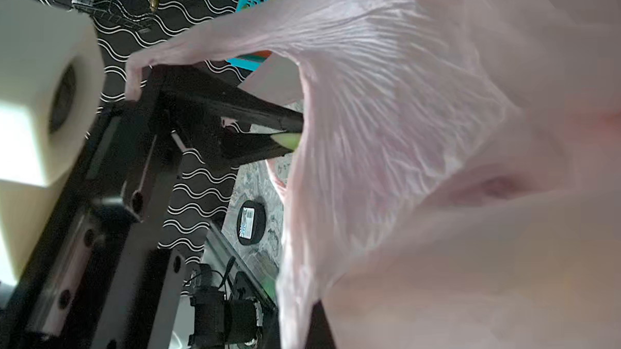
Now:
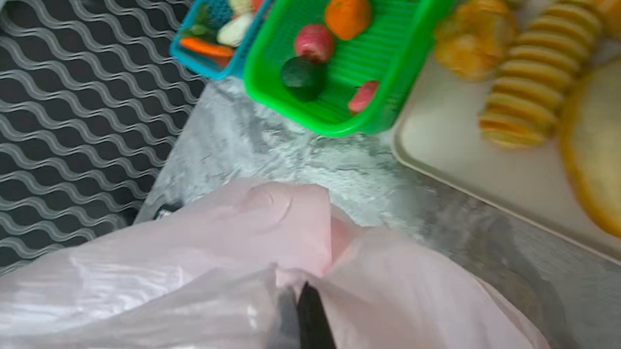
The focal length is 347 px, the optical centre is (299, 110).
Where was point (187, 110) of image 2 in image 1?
hidden
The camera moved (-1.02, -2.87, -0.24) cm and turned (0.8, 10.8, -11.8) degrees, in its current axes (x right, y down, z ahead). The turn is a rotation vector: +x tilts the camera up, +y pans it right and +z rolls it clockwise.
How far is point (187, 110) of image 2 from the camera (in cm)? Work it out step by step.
Match in image 1: hidden, so can't triangulate
Depth ≈ 86.0 cm
